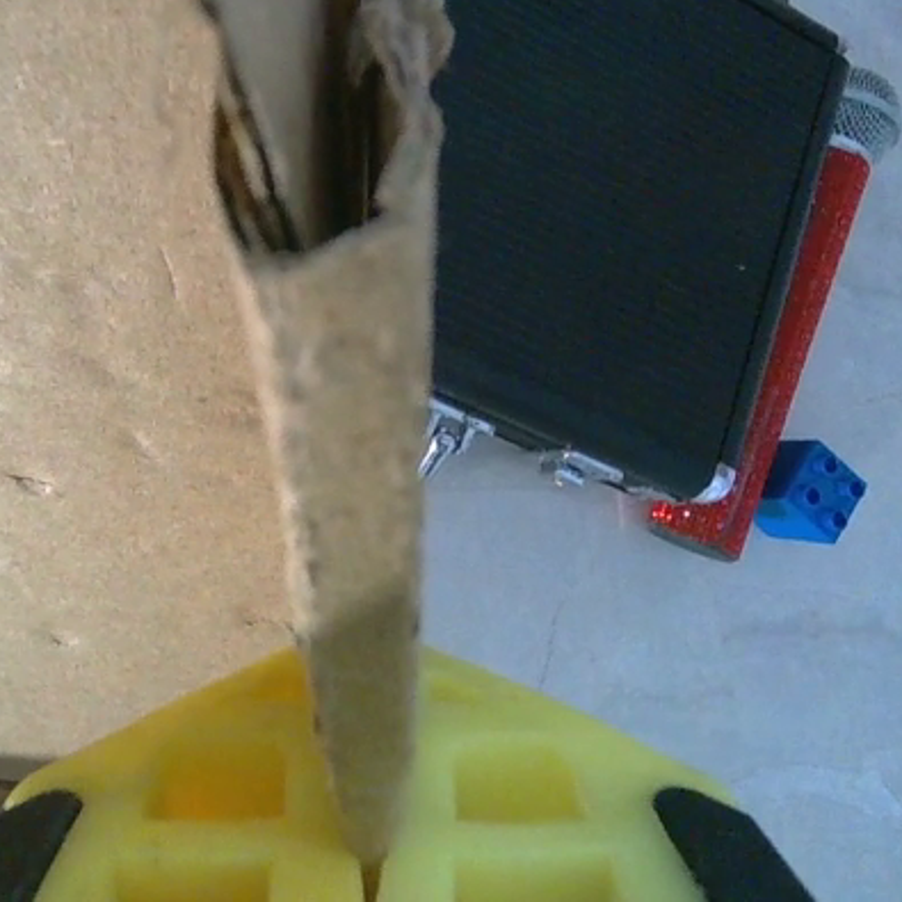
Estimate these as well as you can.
Q1. Would the centre of the photo get closer to the microphone if the microphone were nudged slightly leftward?
A1. Yes.

Q2. If y grows downward from the top of the photo, does the microphone have a bigger y than the block at (811, 494)?
A2. No.

